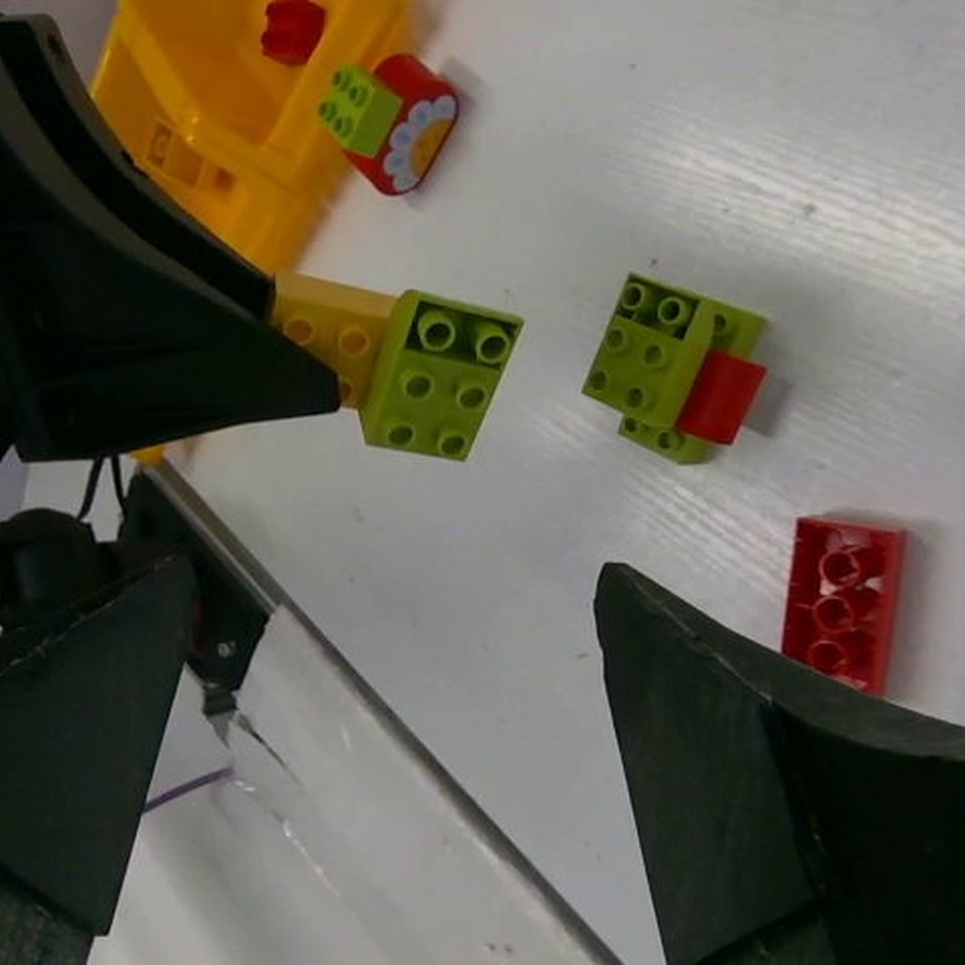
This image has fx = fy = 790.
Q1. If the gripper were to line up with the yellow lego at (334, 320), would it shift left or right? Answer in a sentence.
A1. The lateral correction needed for the yellow lego at (334, 320) is to the left.

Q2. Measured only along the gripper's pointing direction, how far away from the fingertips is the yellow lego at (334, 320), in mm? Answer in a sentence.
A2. Projected onto the approach axis, the distance from the fingertips to the yellow lego at (334, 320) comes to 96 mm.

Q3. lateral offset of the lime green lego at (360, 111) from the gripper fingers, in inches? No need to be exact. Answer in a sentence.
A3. The lateral move that lines the hand up with the lime green lego at (360, 111) is 1 in to the left.

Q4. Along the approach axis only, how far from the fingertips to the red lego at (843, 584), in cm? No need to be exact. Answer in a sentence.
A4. To be level with the red lego at (843, 584), the gripper must still advance 7 cm.

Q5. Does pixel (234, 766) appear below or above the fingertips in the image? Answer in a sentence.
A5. In the image, pixel (234, 766) is below the fingertips.

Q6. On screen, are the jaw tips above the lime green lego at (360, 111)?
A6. No.

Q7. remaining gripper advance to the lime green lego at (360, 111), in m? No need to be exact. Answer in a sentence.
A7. Projected onto the approach axis, the distance from the fingertips to the lime green lego at (360, 111) comes to 0.30 m.

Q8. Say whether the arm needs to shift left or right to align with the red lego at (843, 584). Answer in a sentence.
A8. Aligning the TCP with the red lego at (843, 584) requires a shift to the right.

